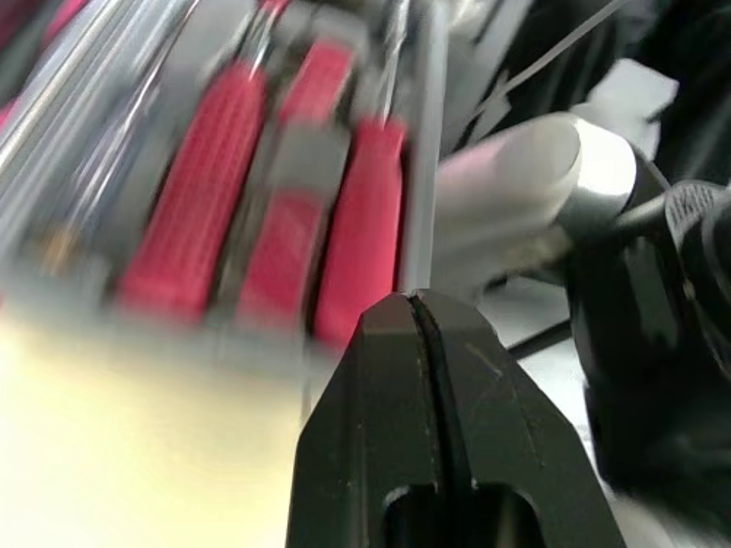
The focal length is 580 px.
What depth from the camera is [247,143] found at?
18.7 centimetres

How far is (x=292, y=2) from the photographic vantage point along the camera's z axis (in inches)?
9.36

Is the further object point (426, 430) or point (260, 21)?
point (260, 21)

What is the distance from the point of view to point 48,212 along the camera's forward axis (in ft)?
0.53

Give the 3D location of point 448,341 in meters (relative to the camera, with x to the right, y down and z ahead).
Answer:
(0.011, 0.009, 0.073)

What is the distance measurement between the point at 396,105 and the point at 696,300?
150 mm

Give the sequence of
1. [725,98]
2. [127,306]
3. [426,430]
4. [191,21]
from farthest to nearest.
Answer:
[725,98], [191,21], [127,306], [426,430]

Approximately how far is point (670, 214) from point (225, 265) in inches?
8.32

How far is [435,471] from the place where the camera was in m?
0.06

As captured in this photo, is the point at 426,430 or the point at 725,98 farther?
the point at 725,98

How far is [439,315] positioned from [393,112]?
5.82 inches

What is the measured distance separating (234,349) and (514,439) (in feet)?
0.37

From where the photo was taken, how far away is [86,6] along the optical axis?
19.9 centimetres

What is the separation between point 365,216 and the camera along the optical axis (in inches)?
7.02

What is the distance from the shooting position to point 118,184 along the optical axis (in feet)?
0.57

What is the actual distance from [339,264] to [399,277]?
2.0 centimetres

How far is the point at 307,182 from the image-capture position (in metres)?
0.18

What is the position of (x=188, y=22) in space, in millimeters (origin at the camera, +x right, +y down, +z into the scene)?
(-68, -97, 215)

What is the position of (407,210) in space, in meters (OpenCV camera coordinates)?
(0.014, -0.021, 0.189)

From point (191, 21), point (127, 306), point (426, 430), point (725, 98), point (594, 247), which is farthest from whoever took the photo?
point (725, 98)

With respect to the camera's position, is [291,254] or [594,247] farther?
[594,247]

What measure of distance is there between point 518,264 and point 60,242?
29.4cm

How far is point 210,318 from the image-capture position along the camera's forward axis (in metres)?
0.16
